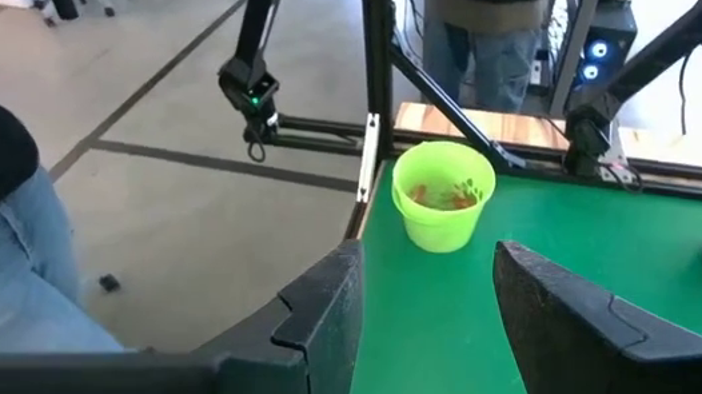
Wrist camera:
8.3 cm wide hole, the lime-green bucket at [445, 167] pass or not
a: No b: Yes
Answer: a
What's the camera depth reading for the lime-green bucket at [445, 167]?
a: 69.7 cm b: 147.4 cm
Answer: a
